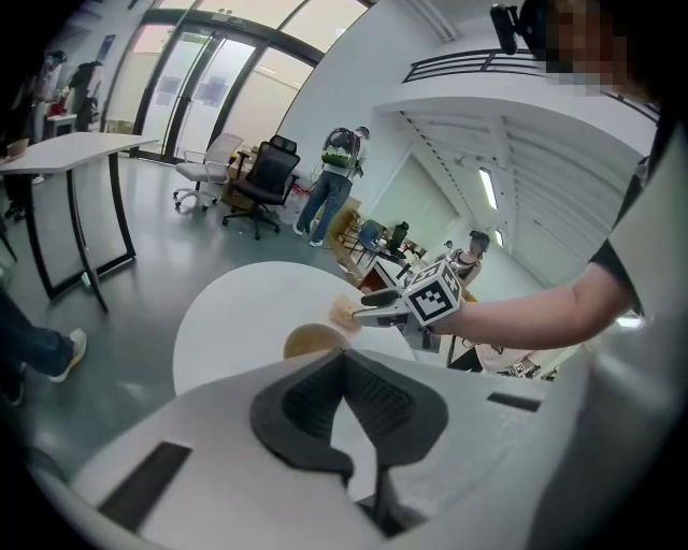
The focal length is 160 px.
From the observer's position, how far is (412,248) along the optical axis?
4.912m

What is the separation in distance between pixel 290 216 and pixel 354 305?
215.6 centimetres

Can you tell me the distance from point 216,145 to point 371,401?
2.403m

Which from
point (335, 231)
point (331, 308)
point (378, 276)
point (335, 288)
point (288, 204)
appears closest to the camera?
point (331, 308)

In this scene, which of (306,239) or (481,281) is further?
(481,281)

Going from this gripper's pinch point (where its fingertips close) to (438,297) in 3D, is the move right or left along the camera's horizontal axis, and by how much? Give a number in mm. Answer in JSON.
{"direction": "right", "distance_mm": 136}

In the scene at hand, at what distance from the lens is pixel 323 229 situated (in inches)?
80.50

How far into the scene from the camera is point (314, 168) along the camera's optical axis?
248.2cm

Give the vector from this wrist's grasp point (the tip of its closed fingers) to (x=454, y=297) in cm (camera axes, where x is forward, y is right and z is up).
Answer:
(10.3, 16.0, 1.5)

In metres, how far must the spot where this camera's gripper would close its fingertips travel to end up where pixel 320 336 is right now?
0.160

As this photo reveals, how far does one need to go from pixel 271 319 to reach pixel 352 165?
1877mm

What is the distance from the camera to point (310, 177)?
239.5cm

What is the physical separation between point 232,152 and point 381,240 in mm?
3627

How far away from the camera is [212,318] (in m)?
0.208

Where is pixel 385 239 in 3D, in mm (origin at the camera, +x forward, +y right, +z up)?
(4299, 1184, 886)

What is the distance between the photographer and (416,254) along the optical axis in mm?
5040

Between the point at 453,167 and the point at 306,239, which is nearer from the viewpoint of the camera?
the point at 306,239

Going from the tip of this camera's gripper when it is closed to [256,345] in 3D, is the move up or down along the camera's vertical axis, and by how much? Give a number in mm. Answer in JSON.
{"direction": "down", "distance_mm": 63}

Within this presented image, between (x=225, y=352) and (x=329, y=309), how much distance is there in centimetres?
23.7

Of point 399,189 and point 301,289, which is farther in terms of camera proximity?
point 399,189

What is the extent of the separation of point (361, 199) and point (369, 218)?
0.557 meters

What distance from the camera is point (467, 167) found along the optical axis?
2.473 meters

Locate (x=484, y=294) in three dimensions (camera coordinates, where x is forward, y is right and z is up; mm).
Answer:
(3967, 4320, -720)

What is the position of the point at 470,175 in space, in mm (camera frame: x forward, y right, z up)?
(2668, 2788, 2087)

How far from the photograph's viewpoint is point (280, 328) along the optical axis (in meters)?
0.272

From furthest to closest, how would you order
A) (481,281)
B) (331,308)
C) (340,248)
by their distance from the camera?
(481,281) → (340,248) → (331,308)

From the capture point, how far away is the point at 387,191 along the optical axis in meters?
3.374
